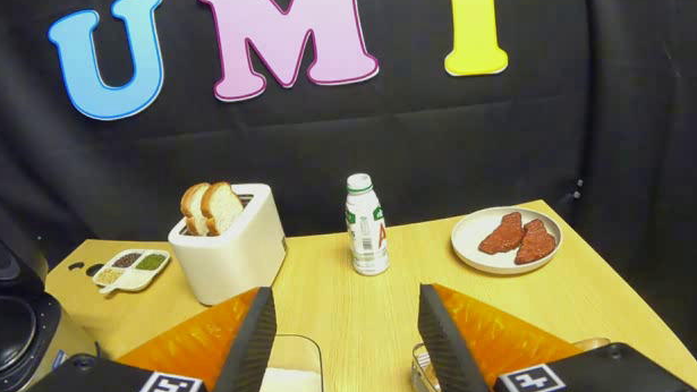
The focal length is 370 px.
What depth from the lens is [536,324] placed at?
0.451m

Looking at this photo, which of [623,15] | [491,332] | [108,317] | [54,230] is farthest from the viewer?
[54,230]

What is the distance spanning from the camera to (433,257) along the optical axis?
2.210 ft

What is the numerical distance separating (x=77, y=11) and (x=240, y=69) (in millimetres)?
470

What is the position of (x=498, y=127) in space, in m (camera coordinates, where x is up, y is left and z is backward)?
(0.187, -0.387, -0.867)

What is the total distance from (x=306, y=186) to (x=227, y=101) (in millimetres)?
292

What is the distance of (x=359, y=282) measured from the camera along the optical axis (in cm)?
64.2

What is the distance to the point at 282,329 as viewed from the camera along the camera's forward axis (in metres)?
0.548

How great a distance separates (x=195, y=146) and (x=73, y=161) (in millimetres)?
357

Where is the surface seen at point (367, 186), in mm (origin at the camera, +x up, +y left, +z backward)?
(17, -31, -592)

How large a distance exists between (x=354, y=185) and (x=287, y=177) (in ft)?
0.996

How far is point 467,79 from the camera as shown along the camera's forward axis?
0.802 metres

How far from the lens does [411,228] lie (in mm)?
784

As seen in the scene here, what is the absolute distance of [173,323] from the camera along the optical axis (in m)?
0.551

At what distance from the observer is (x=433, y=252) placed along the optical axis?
687mm

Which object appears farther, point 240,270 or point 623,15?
point 623,15

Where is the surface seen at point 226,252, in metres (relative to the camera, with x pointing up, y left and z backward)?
(-0.102, 0.183, -0.528)

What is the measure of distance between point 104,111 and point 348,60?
59.9 cm

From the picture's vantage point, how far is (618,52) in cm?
71.0

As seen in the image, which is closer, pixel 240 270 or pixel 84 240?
pixel 240 270

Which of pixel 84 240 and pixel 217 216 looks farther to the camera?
pixel 84 240

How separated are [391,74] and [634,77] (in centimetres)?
66.4

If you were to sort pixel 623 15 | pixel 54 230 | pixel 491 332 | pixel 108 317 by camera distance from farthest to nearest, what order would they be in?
pixel 54 230, pixel 623 15, pixel 108 317, pixel 491 332
